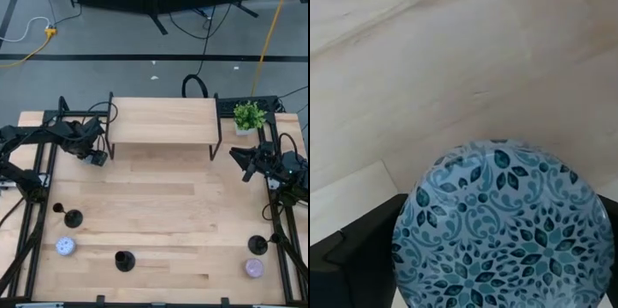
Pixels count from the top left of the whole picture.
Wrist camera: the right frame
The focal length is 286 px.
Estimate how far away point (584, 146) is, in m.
0.107
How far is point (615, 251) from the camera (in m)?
0.080
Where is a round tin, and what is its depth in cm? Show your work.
Location: (501, 224)
Edges: (395, 223), (610, 223)
Span in the image = 610 - 395 = 215 px
Real span: about 5.8 cm
Distance = focal length * real span / span in the image = 286 * 5.8 / 215 = 7.7 cm
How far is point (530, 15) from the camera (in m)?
0.099
